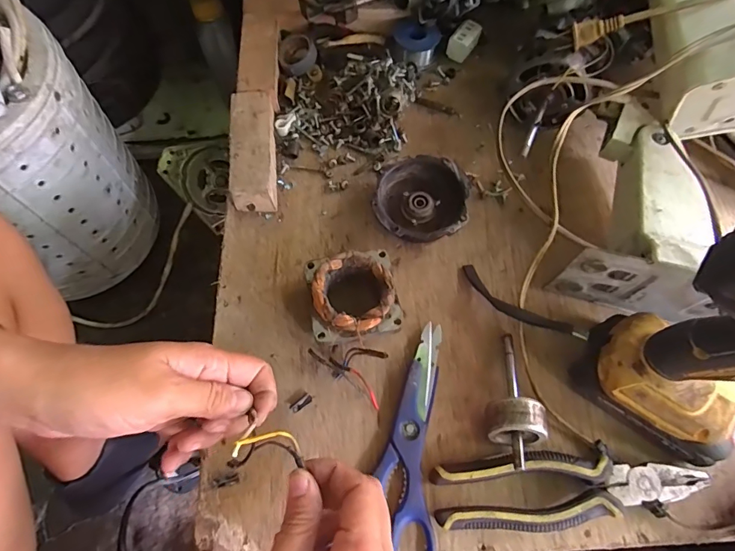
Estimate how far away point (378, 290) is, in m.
0.34
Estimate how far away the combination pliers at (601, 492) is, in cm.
31.2
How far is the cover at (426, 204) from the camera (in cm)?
41.3
